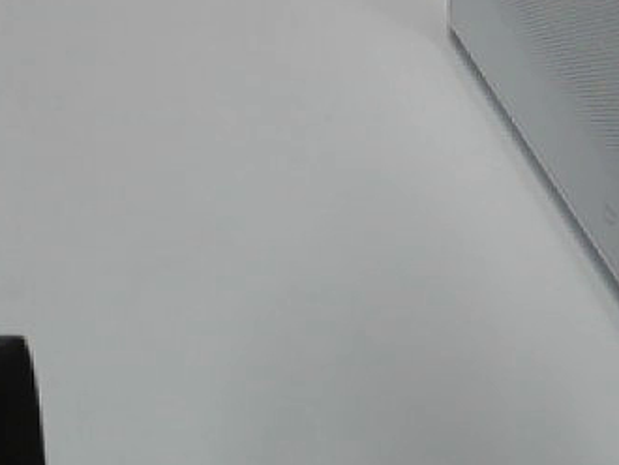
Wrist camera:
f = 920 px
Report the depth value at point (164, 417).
Point (164, 417) sits 15.4in from the camera.

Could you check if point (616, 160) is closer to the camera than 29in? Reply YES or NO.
YES

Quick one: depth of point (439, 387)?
Looking through the camera, point (439, 387) is about 15.6in away.

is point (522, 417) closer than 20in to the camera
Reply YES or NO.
YES

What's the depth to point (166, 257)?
Along the camera's viewing axis, point (166, 257) is 17.3in out.

